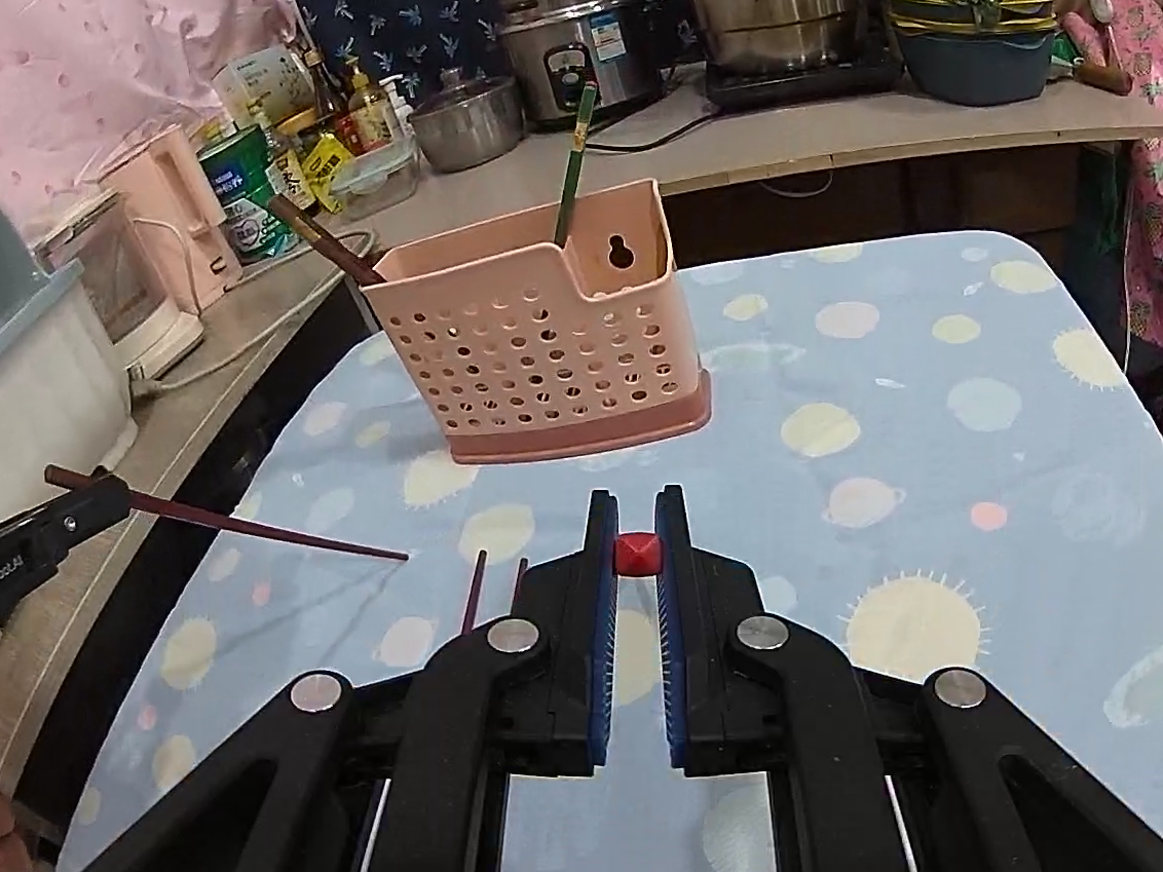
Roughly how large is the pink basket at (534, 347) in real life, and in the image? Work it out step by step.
True size ≈ 15.8 cm
Opposite edges: (505, 215), (569, 455)
Size in pixels = sqrt((569 - 505)^2 + (455 - 215)^2) = 248 px
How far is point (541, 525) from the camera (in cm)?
36.1
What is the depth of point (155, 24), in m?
0.749
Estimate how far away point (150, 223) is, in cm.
59.0
